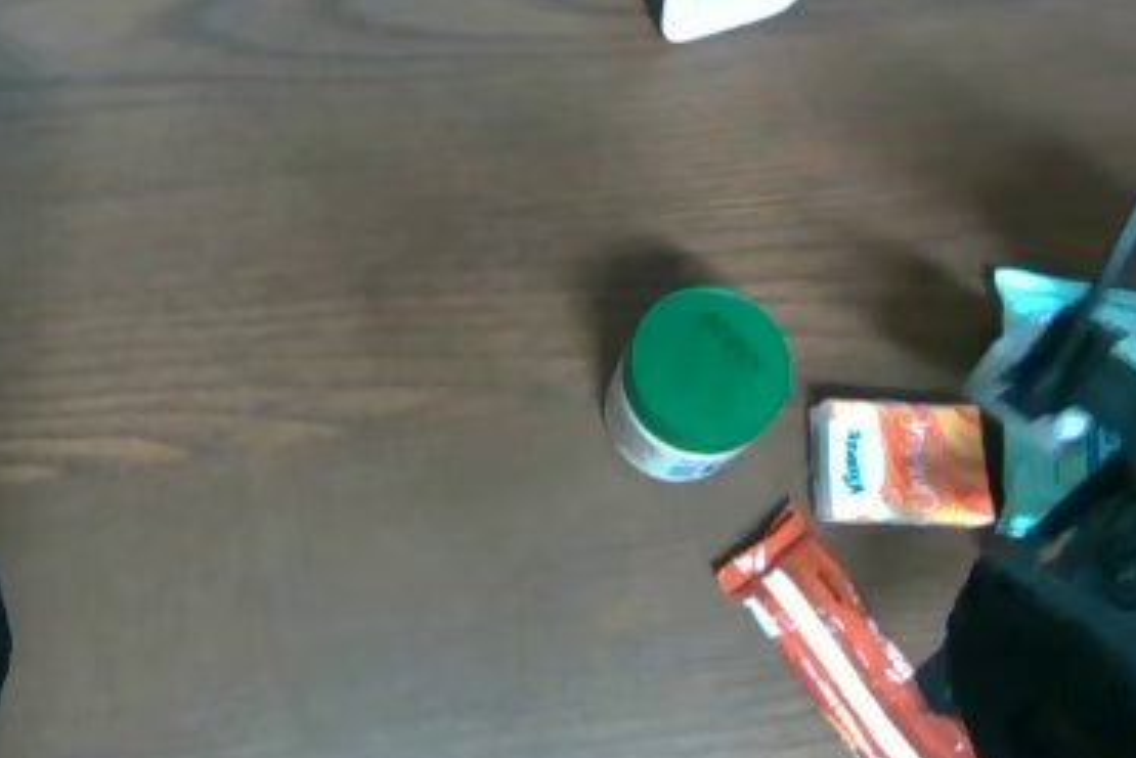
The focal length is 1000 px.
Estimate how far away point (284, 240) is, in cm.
52.1
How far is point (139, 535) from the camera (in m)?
0.46
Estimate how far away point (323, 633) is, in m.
0.44
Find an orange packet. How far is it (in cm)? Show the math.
Pixel: (898, 449)
Endpoints: (810, 460), (985, 465)
Size in pixels = √((985 - 810)² + (465 - 460)²) = 175 px
Real size ≈ 7.6 cm
Distance from the camera = focal length × real size / size in pixels = 1000 × 7.6 / 175 = 43.4 cm
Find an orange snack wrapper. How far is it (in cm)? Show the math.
Pixel: (781, 575)
Endpoints: (822, 705), (894, 647)
Size in pixels = √((894 - 822)² + (705 - 647)²) = 92 px
Real size ≈ 4.1 cm
Distance from the camera = focal length × real size / size in pixels = 1000 × 4.1 / 92 = 44.6 cm
